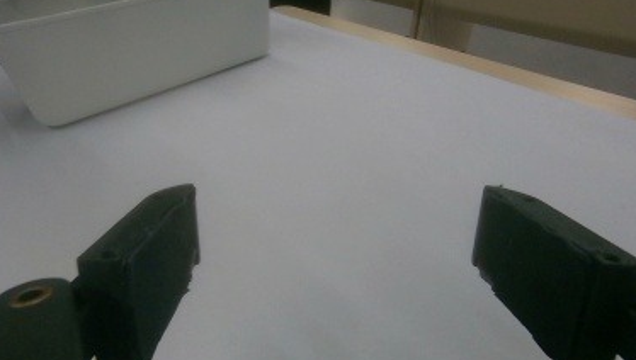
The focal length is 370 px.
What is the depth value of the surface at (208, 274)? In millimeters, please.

It's about 214mm away.

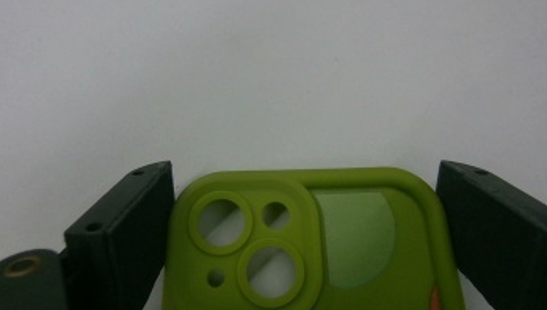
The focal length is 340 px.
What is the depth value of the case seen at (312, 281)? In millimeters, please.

It's about 84mm away.

